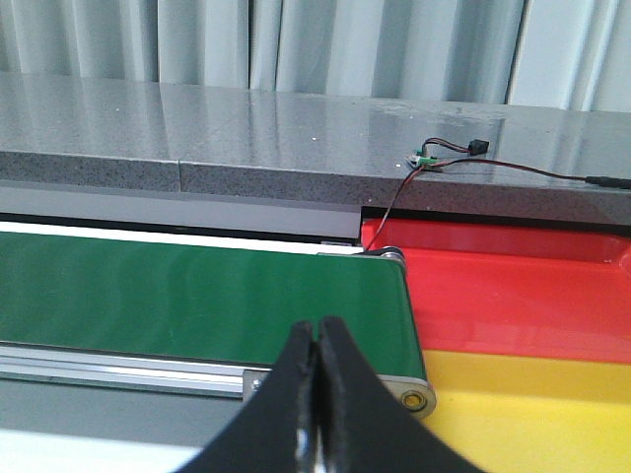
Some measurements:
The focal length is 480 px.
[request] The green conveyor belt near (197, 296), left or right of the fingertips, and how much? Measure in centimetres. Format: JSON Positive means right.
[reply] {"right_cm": -9.0}
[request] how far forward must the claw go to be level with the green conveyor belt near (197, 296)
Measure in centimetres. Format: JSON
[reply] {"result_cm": 22.2}
